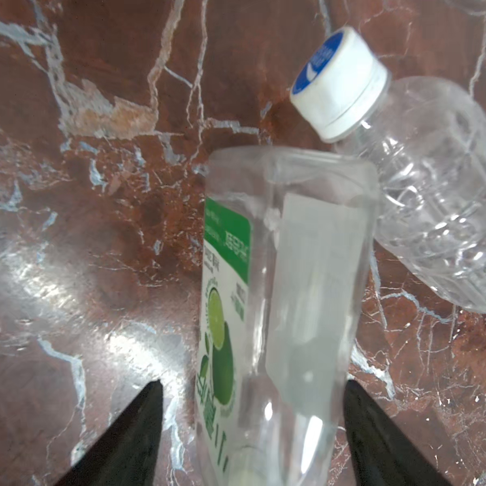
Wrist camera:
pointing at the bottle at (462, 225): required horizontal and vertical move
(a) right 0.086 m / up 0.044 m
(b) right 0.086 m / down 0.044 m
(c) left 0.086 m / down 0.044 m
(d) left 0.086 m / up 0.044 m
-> a
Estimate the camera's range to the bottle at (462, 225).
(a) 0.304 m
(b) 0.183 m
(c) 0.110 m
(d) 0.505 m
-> c
